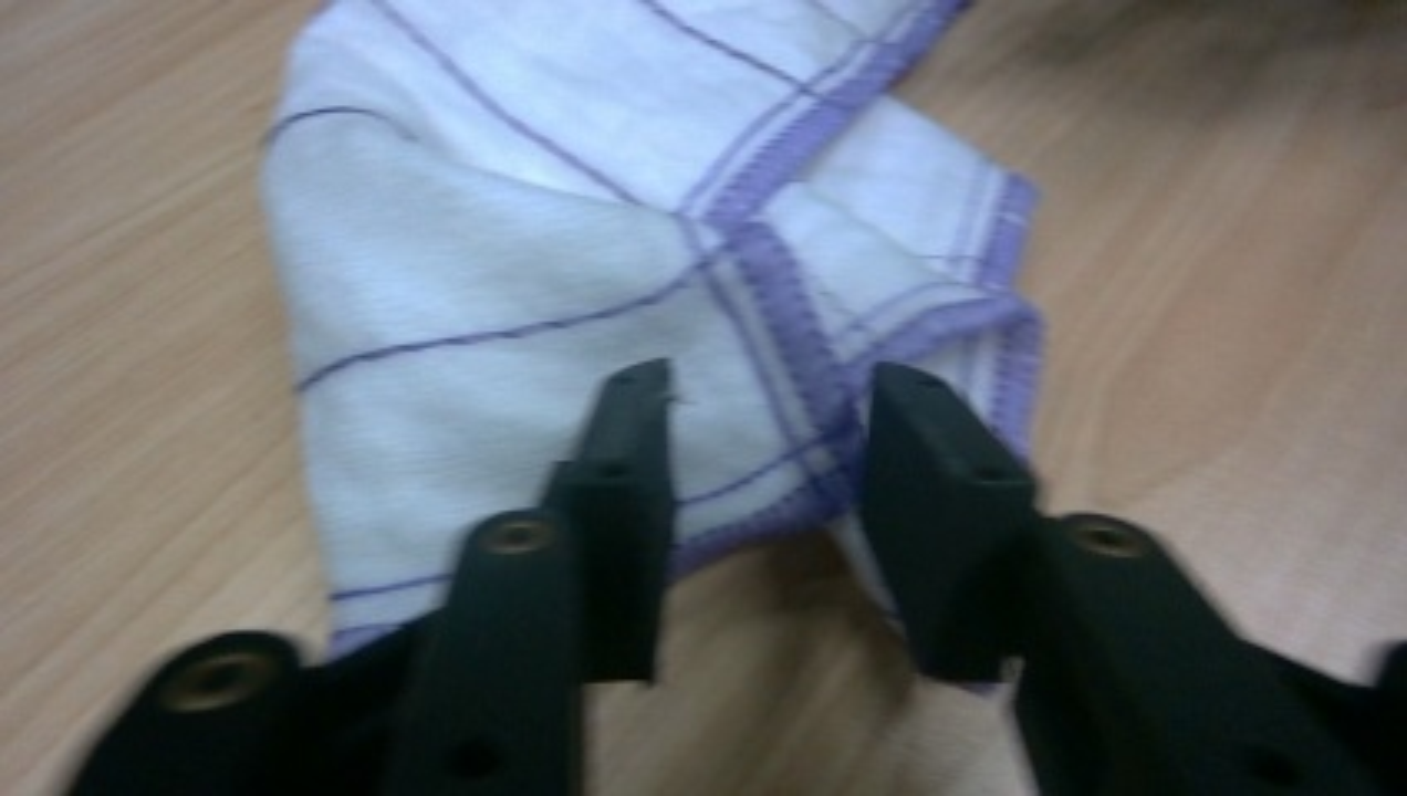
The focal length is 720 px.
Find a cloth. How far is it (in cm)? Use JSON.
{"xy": [608, 184], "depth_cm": 13.0}
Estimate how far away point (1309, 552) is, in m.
0.114
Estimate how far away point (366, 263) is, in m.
0.102
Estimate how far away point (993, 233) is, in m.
0.143
